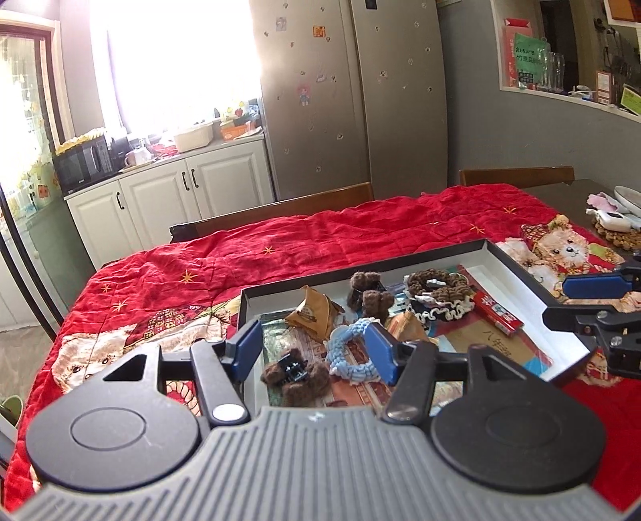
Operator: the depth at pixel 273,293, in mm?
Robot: Estimated at 336 millimetres.
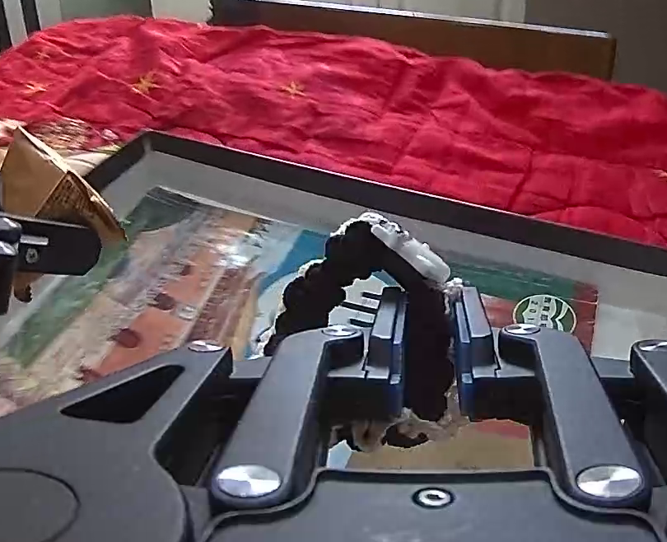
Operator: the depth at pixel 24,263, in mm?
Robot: Estimated at 176 millimetres.
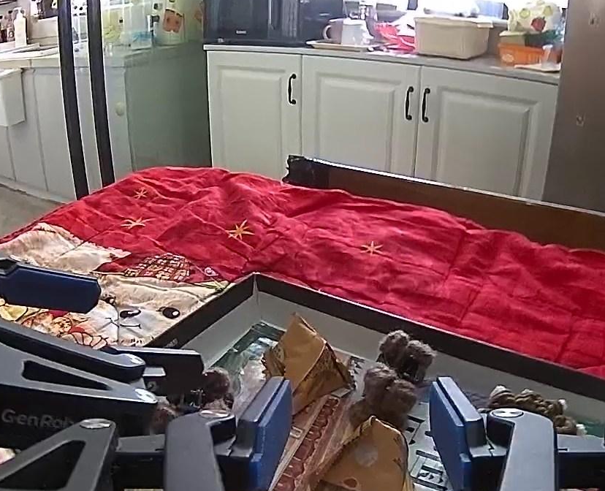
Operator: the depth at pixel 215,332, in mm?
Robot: Estimated at 369 millimetres.
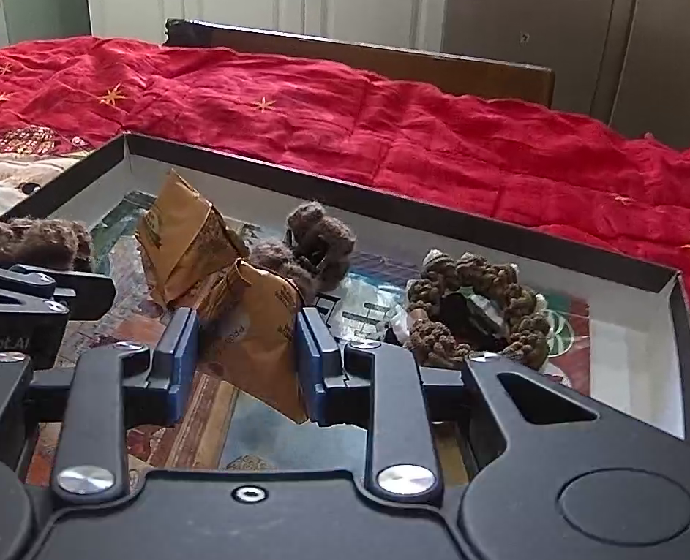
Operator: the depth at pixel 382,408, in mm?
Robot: Estimated at 81 millimetres.
